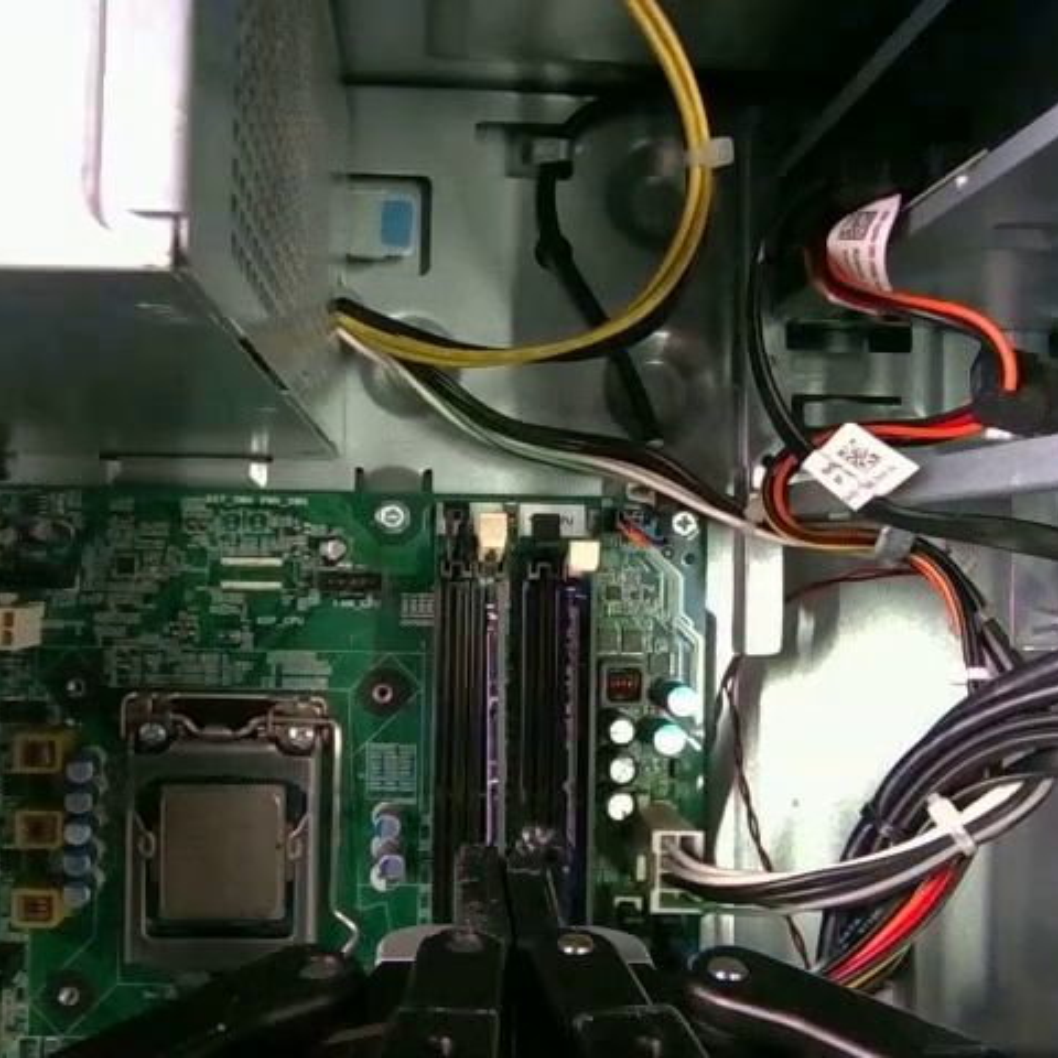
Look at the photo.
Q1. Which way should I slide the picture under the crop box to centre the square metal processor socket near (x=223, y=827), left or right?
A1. Right

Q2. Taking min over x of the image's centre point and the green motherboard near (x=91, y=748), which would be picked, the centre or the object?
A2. The object

